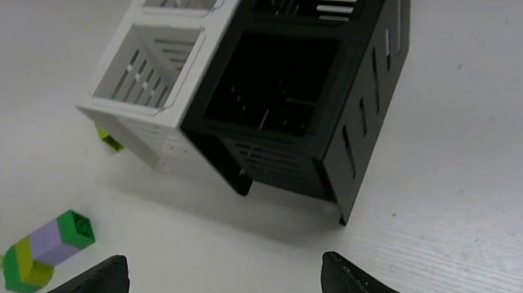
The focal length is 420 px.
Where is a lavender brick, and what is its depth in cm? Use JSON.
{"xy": [49, 250], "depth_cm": 42.7}
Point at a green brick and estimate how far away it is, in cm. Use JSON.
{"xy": [77, 234], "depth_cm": 42.4}
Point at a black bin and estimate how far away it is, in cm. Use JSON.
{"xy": [289, 107], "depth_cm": 37.2}
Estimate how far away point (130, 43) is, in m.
0.354
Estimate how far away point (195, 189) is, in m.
0.426
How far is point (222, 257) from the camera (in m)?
0.389
